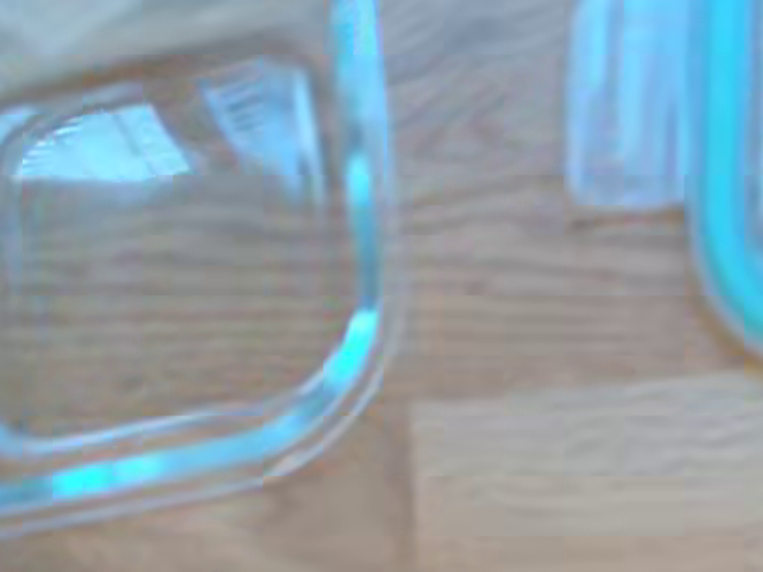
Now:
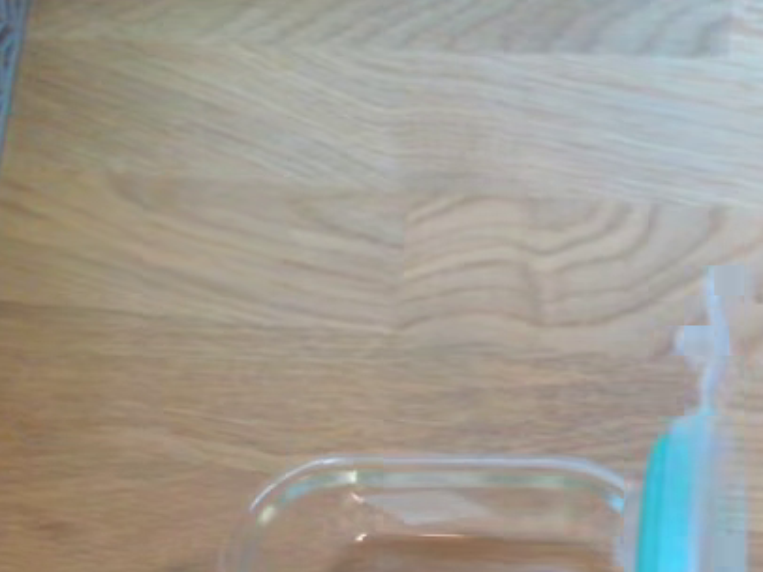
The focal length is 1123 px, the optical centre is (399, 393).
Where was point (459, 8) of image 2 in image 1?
out of view
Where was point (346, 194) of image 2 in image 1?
out of view
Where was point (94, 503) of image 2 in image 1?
out of view
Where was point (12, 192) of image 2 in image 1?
out of view
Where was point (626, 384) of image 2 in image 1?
out of view
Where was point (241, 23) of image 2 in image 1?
out of view
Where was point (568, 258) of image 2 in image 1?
out of view
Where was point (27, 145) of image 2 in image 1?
out of view
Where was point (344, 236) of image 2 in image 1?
out of view
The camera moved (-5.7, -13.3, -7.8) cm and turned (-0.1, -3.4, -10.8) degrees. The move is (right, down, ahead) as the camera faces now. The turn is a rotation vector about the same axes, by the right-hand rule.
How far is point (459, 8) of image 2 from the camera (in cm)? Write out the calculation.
Same point in image 1: out of view, so can't triangulate
Depth by eye ≈ 39.2 cm
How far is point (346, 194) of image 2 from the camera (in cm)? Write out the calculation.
Same point in image 1: out of view, so can't triangulate
Depth by eye ≈ 38.7 cm
